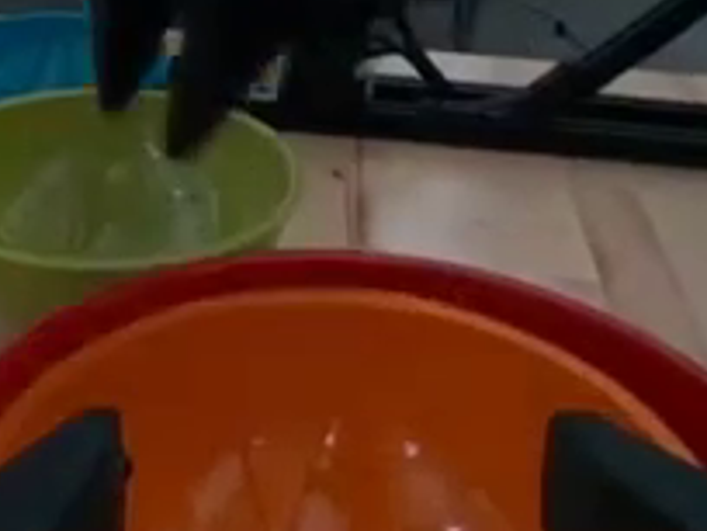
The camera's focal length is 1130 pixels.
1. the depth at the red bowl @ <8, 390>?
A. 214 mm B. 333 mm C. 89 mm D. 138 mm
B
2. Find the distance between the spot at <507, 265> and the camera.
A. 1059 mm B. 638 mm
B
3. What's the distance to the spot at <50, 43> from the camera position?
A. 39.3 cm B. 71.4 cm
B
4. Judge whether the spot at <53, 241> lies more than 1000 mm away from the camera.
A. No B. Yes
A
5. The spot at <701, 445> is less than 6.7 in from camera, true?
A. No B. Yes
A
